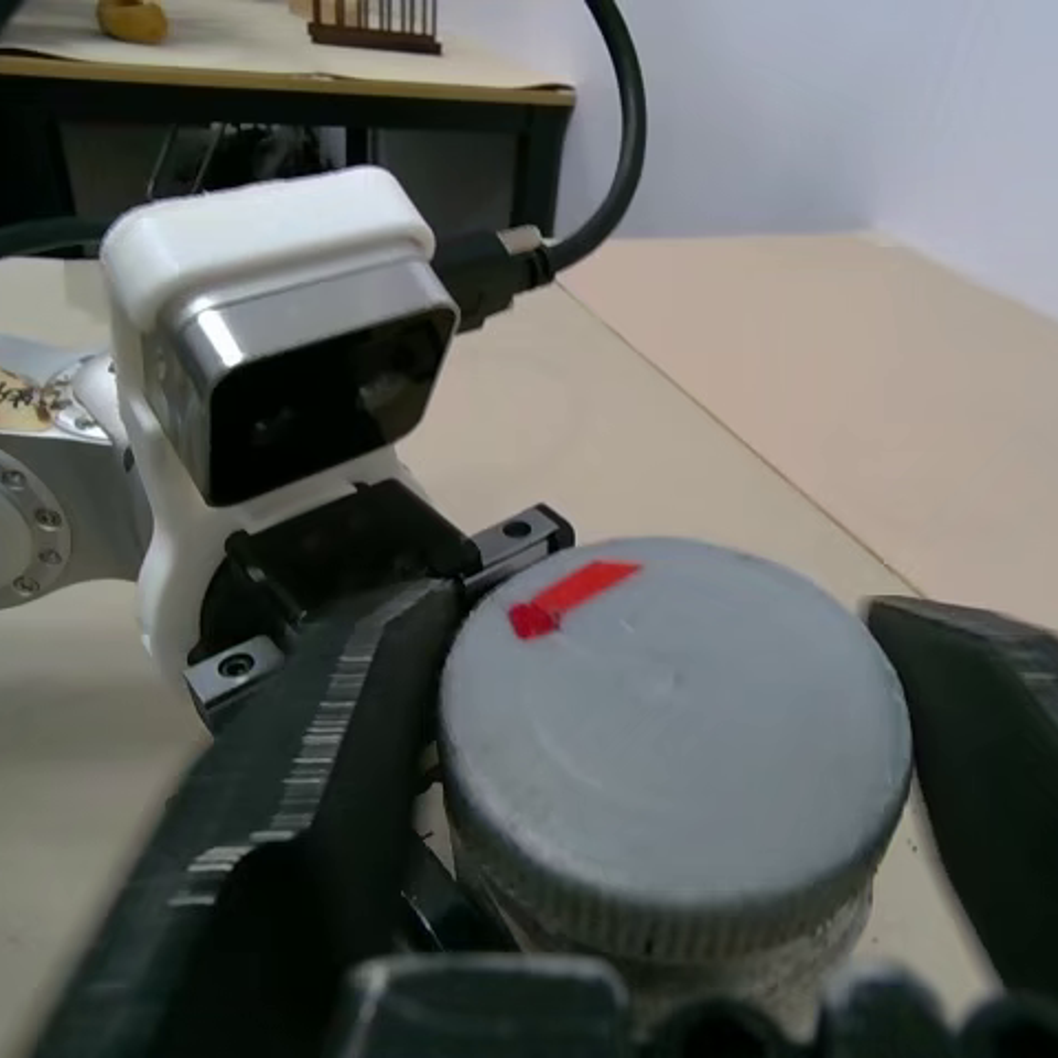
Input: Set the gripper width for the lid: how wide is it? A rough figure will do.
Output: 0.05 m.
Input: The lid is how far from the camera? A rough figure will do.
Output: 0.08 m.
